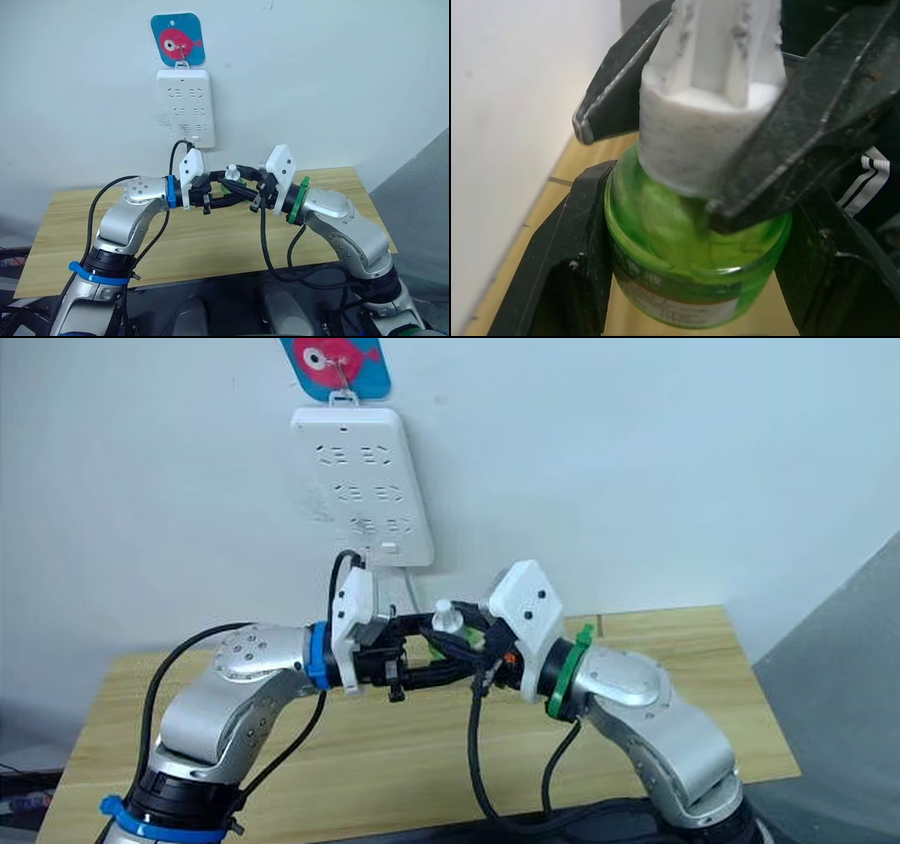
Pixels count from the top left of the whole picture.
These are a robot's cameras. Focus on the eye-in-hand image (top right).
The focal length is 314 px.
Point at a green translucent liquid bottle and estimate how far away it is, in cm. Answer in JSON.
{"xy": [686, 266], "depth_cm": 5.8}
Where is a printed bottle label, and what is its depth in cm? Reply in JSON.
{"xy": [681, 304], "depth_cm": 6.3}
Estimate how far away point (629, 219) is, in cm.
6.2
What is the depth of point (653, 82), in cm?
5.4
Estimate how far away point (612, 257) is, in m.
0.069
